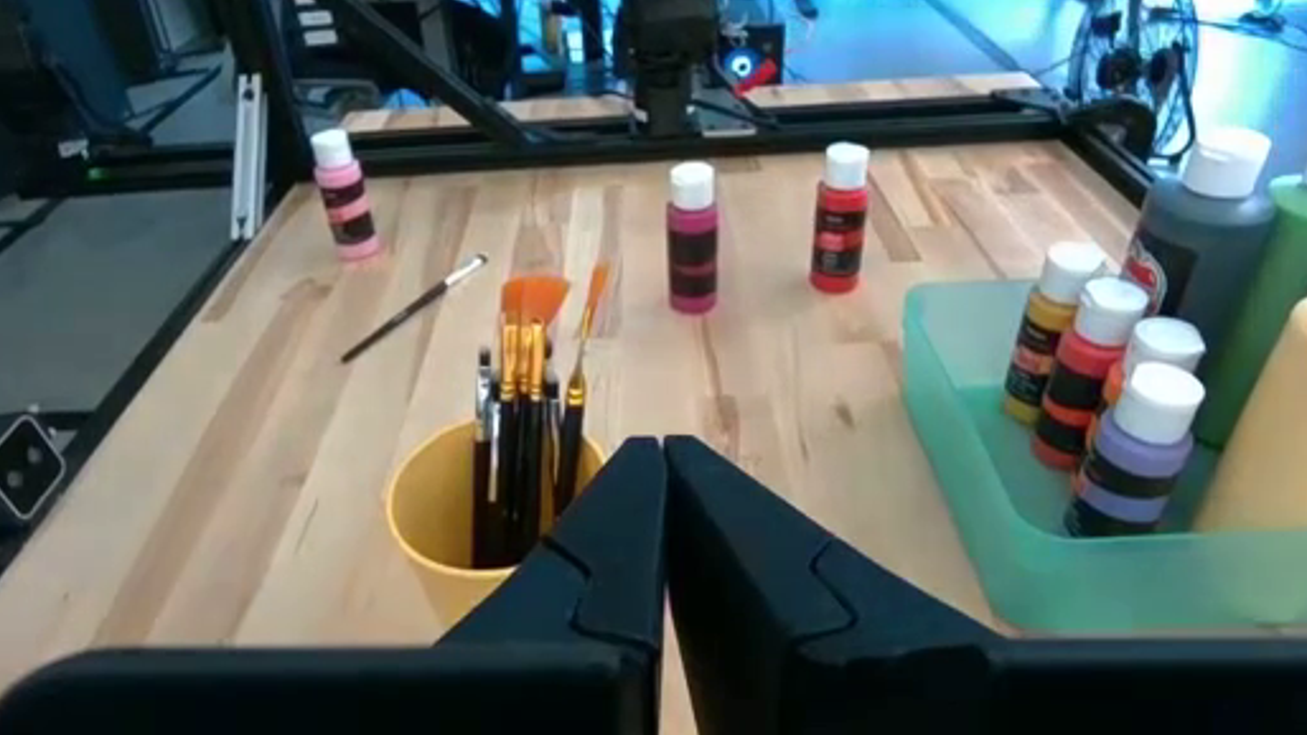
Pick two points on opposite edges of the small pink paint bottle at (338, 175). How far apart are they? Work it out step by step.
Real span ≈ 10.0 cm
Edge pixels: (325, 130), (363, 257)
Span in pixels = √((363 - 325)² + (257 - 130)²) = 133 px
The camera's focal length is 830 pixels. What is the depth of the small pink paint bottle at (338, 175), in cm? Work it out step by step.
Depth = focal length × real span / span in pixels = 830 × 10.0 / 133 = 62.4 cm
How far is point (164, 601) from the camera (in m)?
0.39
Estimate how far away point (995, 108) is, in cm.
78.4
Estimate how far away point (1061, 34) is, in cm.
338.2
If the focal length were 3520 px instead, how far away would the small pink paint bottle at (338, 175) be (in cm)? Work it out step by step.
Depth = focal length × real span / span in pixels = 3520 × 10.0 / 133 = 264.7 cm
